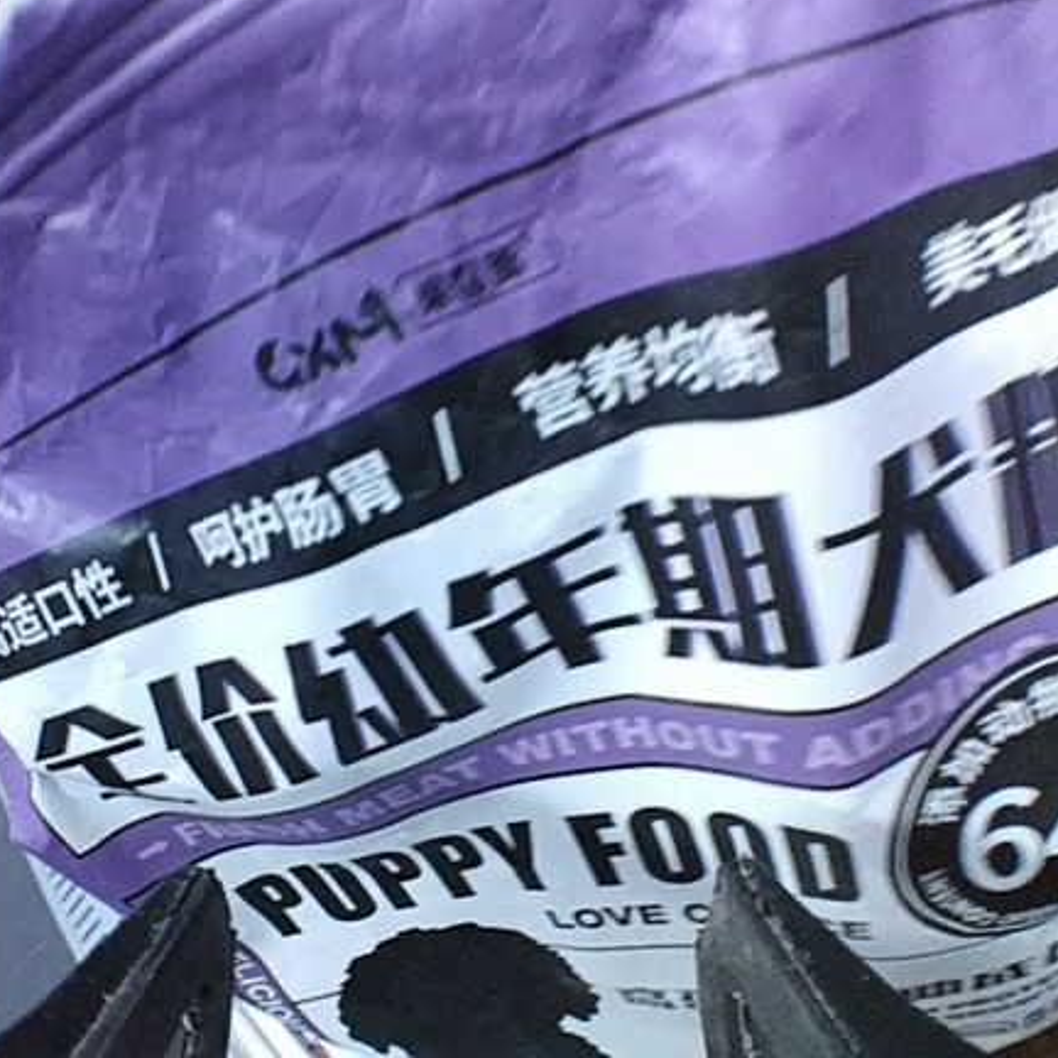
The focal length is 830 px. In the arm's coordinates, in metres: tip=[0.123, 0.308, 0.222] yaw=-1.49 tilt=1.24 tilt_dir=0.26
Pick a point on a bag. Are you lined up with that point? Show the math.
Bag: pixel (505, 407)
Spot straight below the gripper: (662, 988)
Gap right in the image: about 0.021 m (measured in the arm's xy plane; from this camera angle, the point appears left of the landing spot)
Gap up in the image: about 0.051 m
Image right, in the arm's axes = (cos(yaw), sin(yaw)) = (cos(-1.49), sin(-1.49)) = (0.081, -0.997)
Image up, in the arm's axes = (-sin(yaw), cos(yaw)) = (0.997, 0.081)
Move = gap right * image right + gap up * image up = 0.021 * (0.081, -0.997) + 0.051 * (0.997, 0.081) = (0.053, -0.017) m
Goal = tip + move = (0.123, 0.308) + (0.053, -0.017) = (0.176, 0.291) m
Length of the move = sqrt(0.053^2 + (-0.017)^2) = 0.056 m
Lined up (within 0.02 m)? 0.056 >= 0.02, so no
